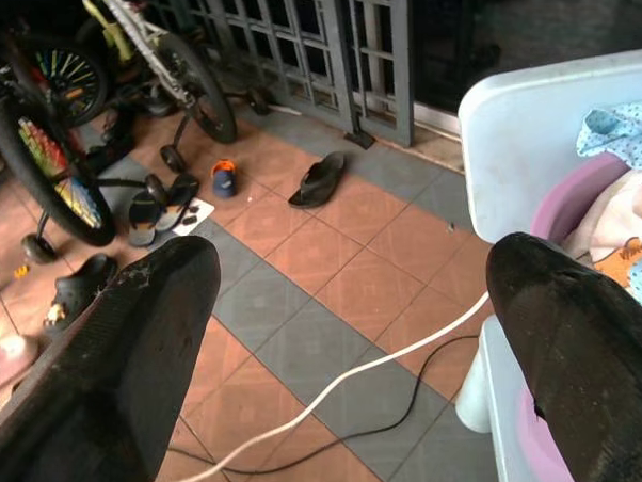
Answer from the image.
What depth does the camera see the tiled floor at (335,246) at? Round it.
About 1.11 m
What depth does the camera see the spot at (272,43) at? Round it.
About 1.34 m
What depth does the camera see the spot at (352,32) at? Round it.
About 1.14 m
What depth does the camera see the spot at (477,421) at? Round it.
About 0.77 m
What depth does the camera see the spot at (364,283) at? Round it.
About 1.03 m
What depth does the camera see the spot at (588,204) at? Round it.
About 0.35 m
